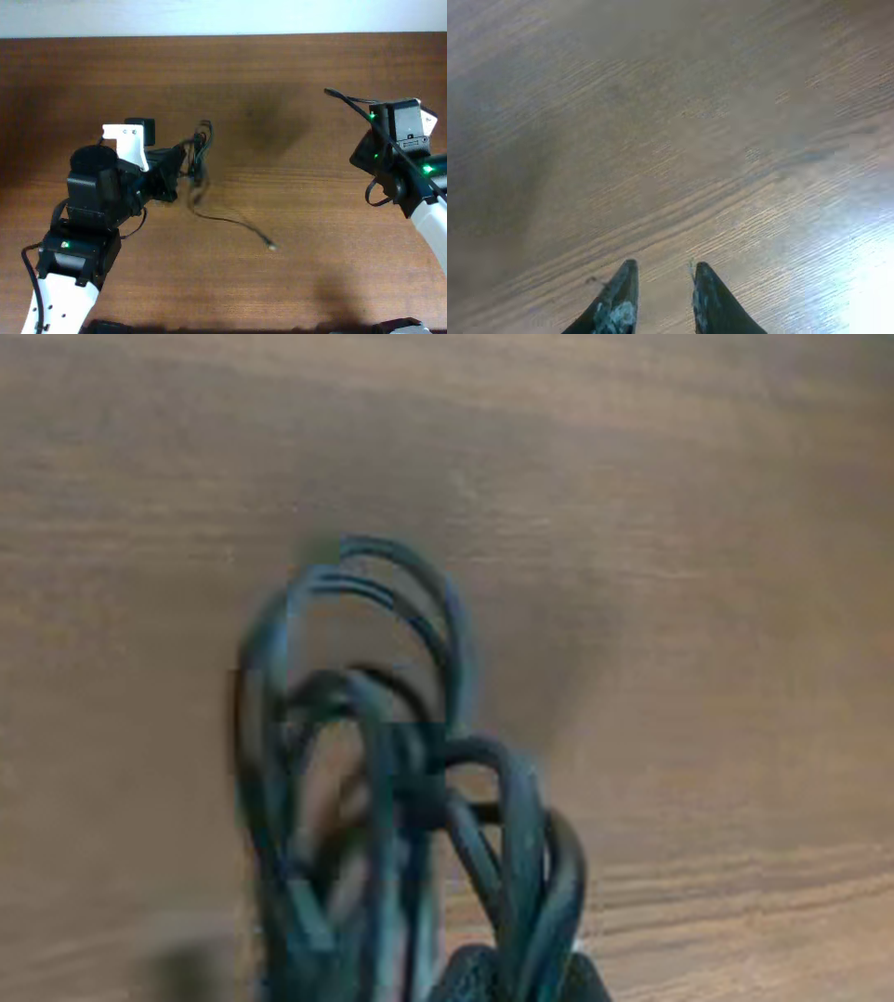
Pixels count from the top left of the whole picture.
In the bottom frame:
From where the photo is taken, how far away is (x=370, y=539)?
459 mm

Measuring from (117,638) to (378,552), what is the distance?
0.12 m

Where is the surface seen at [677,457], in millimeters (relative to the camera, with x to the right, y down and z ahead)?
(131, -119, 592)

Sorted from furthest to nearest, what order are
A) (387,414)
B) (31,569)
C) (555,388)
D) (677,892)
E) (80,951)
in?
1. (555,388)
2. (387,414)
3. (677,892)
4. (31,569)
5. (80,951)

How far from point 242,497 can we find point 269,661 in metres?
0.08

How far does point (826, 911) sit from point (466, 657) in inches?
8.12

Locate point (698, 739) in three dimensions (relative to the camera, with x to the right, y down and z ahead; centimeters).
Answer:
(11.8, 3.4, 49.5)

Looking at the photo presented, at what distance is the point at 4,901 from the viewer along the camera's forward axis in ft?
1.08

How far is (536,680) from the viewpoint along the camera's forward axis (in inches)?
18.36

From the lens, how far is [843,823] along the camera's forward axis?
516 millimetres

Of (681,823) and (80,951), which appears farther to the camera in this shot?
(681,823)

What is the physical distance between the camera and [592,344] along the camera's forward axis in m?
0.60

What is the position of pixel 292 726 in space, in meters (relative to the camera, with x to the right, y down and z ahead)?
(-0.055, 0.021, 0.398)

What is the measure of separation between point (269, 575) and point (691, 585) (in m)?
0.23

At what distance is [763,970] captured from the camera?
450mm

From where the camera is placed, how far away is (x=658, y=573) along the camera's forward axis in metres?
0.54

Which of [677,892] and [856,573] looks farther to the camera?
[856,573]

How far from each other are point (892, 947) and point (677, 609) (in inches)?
7.57

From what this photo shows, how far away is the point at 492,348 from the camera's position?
560mm

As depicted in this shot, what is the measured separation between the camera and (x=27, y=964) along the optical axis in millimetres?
325

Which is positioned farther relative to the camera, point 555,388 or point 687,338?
point 687,338

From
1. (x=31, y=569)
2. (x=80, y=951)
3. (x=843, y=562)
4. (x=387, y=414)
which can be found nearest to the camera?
(x=80, y=951)

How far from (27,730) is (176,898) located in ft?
0.23
